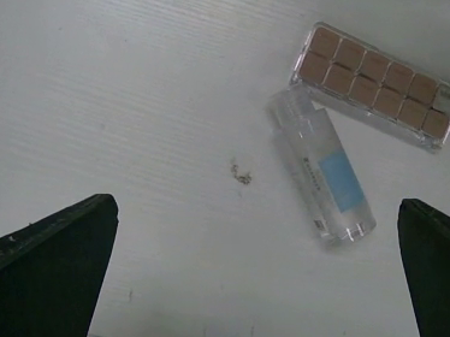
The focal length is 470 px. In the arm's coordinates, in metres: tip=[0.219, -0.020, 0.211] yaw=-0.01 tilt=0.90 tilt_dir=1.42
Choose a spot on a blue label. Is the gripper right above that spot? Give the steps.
Blue label: at (337, 169)
Going straight down, the gripper lands at: (216, 176)
Offset right in the image ≈ 0.079 m
Offset up in the image ≈ 0.007 m
Image right, in the arm's axes = (cos(yaw), sin(yaw)) = (cos(-0.01), sin(-0.01)) = (1.000, -0.010)
Image up, in the arm's axes = (-sin(yaw), cos(yaw)) = (0.010, 1.000)
Move = offset right × image right + offset up × image up = 0.079 × (1.000, -0.010) + 0.007 × (0.010, 1.000) = (0.079, 0.006) m
New position = tip + move = (0.219, -0.020) + (0.079, 0.006) = (0.298, -0.014) m
Length of the move = √(0.079² + 0.006²) = 0.079 m
Lined up (within 0.02 m)? 0.079 ≥ 0.02, so no
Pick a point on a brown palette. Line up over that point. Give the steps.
Brown palette: at (342, 66)
Going straight down, the gripper lands at: (216, 176)
Offset right in the image ≈ 0.091 m
Offset up in the image ≈ 0.081 m
Image right, in the arm's axes = (cos(yaw), sin(yaw)) = (cos(-0.01), sin(-0.01)) = (1.000, -0.010)
Image up, in the arm's axes = (-sin(yaw), cos(yaw)) = (0.010, 1.000)
Move = offset right × image right + offset up × image up = 0.091 × (1.000, -0.010) + 0.081 × (0.010, 1.000) = (0.092, 0.080) m
New position = tip + move = (0.219, -0.020) + (0.092, 0.080) = (0.311, 0.060) m
Length of the move = √(0.092² + 0.080²) = 0.122 m
Lined up before moving (within 0.02 m)? 0.122 ≥ 0.02, so no
